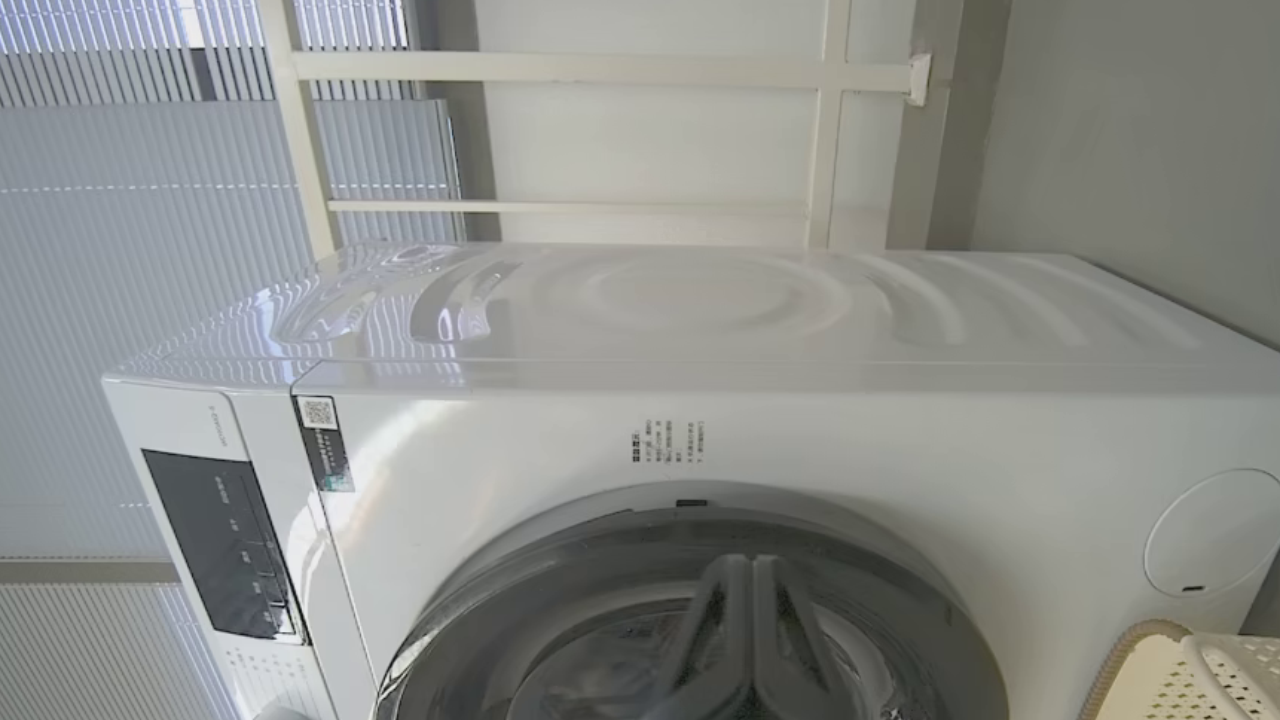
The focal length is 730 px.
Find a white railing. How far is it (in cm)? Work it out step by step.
Location: (825, 75)
Opposite edges: (275, 91), (925, 91)
Span in pixels = 925 - 275 = 650 px
Physical span ≈ 93.4 cm
Distance = focal length · physical span / span in pixels = 730 · 93.4 / 650 = 104.9 cm
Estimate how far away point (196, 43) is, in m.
1.077
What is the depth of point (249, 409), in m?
0.431
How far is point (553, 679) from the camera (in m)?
0.541
